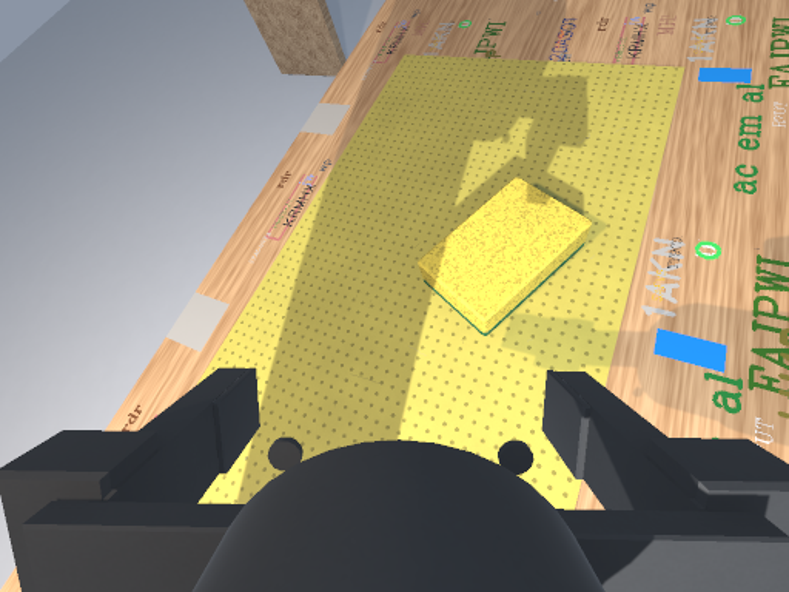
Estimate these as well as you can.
Question: Find the gripper displacement, left-right and up-down in the camera view, that aligns it with the sponge. Roughly is fine.
Answer: The move is 7 centimeters to the right and 4 centimeters up.

Question: Quick check: fingertips to the sponge, along the approach axis, how far? Roughly is fine.
Answer: 16 centimeters forward.

Question: distance gripper fingertips→pixel x=292, y=415? Roughly is fine.
Answer: Looks like 19 centimeters.

